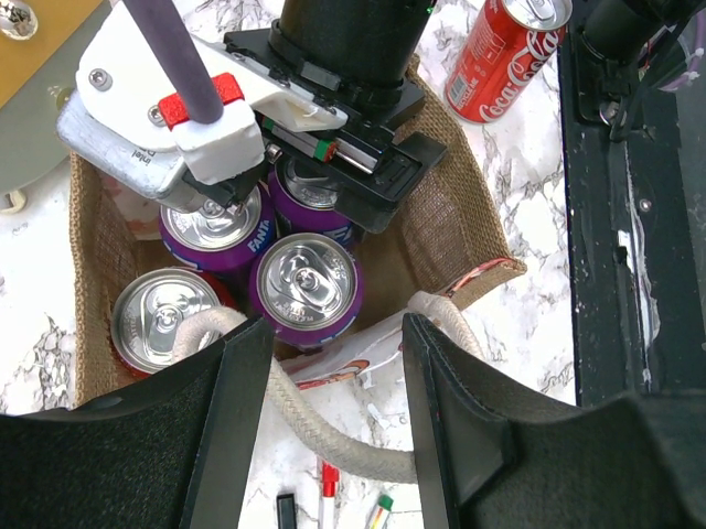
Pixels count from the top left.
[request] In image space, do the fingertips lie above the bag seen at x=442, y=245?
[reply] No
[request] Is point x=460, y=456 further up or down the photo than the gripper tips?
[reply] Down
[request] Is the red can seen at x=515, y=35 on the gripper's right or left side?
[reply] Right
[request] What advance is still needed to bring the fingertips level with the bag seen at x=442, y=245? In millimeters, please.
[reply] 94 mm
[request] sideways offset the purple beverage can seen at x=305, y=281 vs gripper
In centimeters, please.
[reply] 2.0 cm to the left
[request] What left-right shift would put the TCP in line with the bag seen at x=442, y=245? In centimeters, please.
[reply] 5.9 cm to the right
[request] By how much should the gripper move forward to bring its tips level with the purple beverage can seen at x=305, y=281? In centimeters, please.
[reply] 6.4 cm
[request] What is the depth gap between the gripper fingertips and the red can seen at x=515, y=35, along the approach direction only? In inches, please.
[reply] 9.6 in
